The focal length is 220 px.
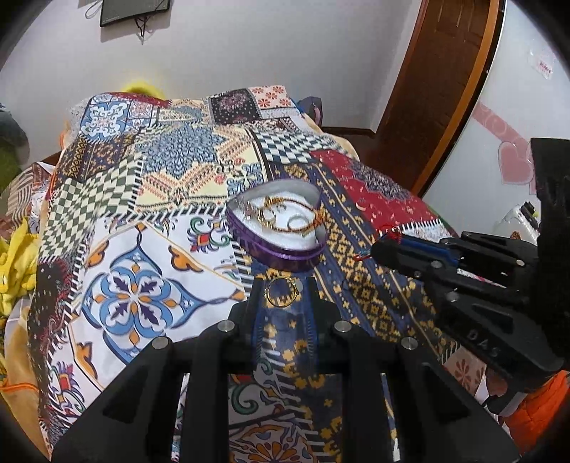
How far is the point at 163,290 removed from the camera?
0.152 meters

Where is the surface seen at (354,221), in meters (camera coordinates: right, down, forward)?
(0.079, -0.009, 0.246)

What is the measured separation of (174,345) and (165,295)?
0.100 metres

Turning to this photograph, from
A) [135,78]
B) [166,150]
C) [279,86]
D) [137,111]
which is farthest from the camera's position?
[135,78]

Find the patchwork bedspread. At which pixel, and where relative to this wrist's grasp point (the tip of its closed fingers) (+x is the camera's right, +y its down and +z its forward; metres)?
(143, 249), offset (-0.131, -0.016, 0.040)

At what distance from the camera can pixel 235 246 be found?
21.1 cm

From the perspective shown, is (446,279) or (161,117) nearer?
(446,279)

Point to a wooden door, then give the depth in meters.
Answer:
(445, 89), 1.075 meters

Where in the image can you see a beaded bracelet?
[285, 217]

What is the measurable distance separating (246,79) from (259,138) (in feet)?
3.787

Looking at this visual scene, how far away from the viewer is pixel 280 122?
23.06 inches

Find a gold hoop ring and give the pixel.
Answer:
(281,297)

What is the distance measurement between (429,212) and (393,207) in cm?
9.2

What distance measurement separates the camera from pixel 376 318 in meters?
0.173

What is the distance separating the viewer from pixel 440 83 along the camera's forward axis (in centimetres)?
109.3

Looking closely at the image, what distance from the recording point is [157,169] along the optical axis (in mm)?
242

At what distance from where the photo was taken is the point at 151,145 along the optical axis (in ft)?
0.864

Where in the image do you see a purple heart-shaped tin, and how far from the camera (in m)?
[285,255], 0.182 m

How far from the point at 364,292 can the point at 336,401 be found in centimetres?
10.1

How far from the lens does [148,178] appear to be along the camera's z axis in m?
0.233

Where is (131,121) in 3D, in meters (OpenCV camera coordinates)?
(-0.368, -0.257, 0.378)

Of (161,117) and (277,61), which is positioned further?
(277,61)
